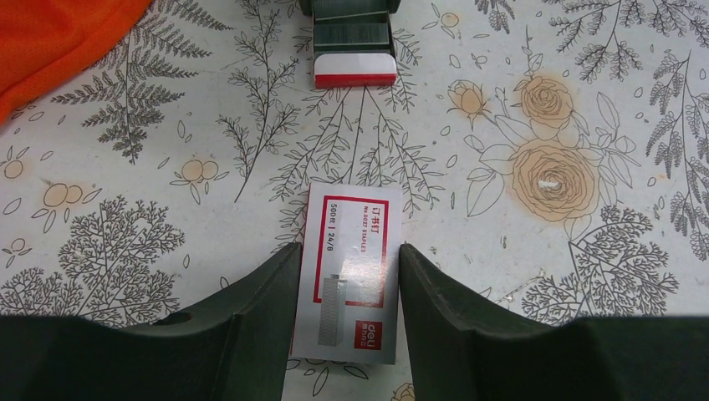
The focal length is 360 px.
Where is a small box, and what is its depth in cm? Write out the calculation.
Location: (348, 291)
Edges: (342, 361), (354, 185)
Apparent size = √((354 - 342)² + (361 - 185)²) = 176 px
Physical size ≈ 6.9 cm
Distance = focal length · physical size / apparent size = 360 · 6.9 / 176 = 14.1 cm
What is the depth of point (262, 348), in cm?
8.6
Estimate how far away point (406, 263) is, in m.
0.12
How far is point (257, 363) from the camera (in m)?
0.08
